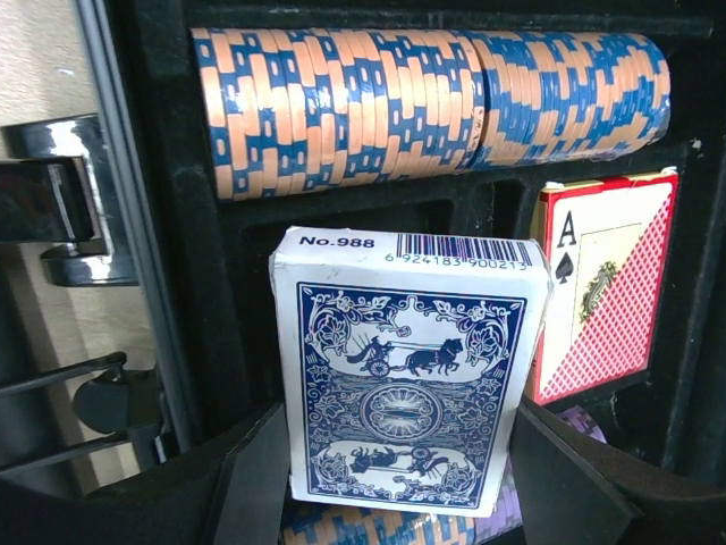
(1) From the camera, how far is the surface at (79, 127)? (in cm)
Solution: Estimated at 10.1 cm.
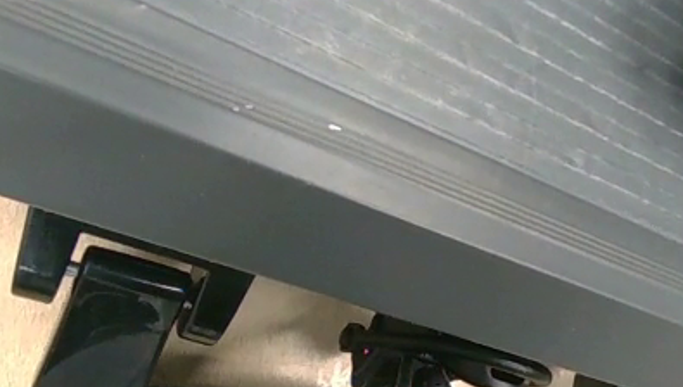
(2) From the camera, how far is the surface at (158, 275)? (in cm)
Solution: Estimated at 13.0 cm.
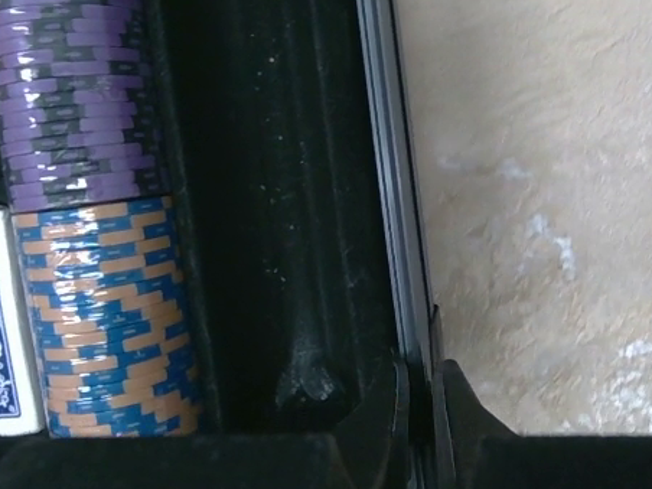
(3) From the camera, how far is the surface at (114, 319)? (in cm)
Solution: Estimated at 17.3 cm.
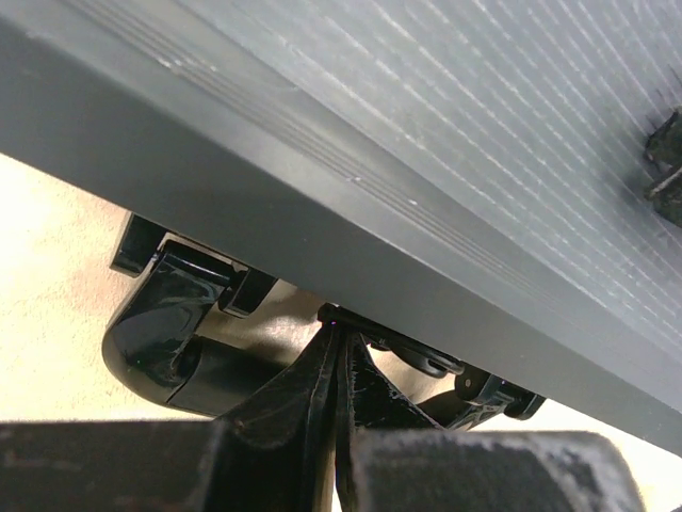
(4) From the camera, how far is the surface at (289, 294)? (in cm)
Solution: Estimated at 16.5 cm.
